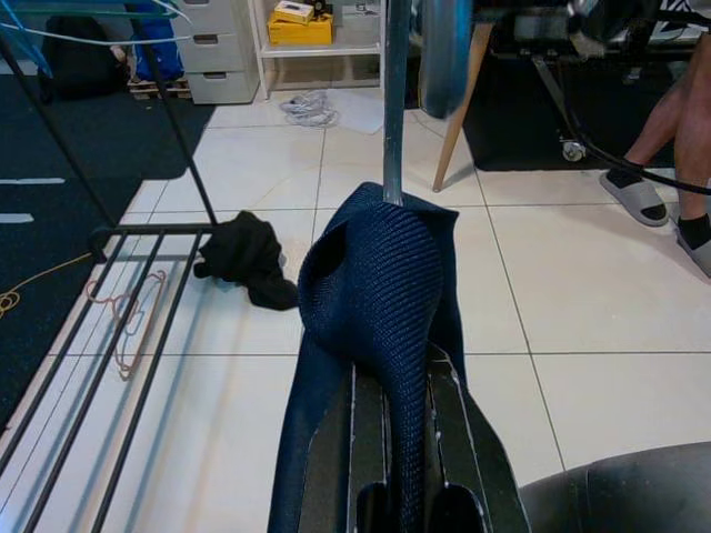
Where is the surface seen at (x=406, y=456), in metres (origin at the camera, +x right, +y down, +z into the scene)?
(0.007, 0.031, 0.075)

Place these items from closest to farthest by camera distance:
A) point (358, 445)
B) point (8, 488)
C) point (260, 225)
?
point (358, 445) → point (8, 488) → point (260, 225)

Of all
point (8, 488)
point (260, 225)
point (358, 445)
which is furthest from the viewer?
point (260, 225)

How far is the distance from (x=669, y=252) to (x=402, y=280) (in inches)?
59.08

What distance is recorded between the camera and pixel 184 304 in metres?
1.212

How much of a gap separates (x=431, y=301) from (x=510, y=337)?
1.106 m

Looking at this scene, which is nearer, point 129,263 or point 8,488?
point 8,488

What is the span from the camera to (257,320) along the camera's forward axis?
118.0 centimetres

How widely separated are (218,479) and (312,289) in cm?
94.2

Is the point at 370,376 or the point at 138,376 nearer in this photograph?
the point at 370,376

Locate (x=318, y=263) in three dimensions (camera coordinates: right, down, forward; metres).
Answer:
(-0.011, -0.001, 0.109)

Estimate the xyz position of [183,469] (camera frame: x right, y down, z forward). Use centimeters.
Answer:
(-36.6, 41.2, 91.5)

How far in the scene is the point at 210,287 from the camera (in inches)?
49.49

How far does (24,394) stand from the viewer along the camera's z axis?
3.314 ft

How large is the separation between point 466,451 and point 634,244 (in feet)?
4.868

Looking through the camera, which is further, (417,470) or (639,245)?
(639,245)

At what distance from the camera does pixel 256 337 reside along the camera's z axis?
3.742 ft

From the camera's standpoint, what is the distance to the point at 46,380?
96.5cm

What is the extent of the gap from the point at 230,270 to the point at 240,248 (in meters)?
0.066

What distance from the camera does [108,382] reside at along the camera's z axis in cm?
103.9

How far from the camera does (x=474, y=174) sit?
159.7 centimetres

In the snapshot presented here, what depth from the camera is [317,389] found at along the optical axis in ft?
0.367

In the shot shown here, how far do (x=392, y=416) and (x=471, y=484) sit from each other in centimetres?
1.7
